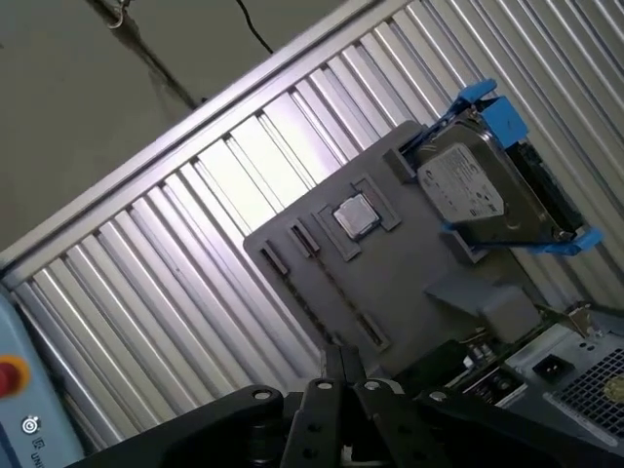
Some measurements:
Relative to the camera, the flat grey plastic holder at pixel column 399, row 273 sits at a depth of 14.6 inches.
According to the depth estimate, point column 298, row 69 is 14.8 inches from the camera.
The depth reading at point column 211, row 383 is 14.9 inches.
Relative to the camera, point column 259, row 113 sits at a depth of 14.8 inches.
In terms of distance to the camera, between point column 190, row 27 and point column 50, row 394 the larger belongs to point column 190, row 27.
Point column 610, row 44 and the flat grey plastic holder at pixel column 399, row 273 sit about 12.3 inches from each other.
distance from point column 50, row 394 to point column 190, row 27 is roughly 37.7 inches
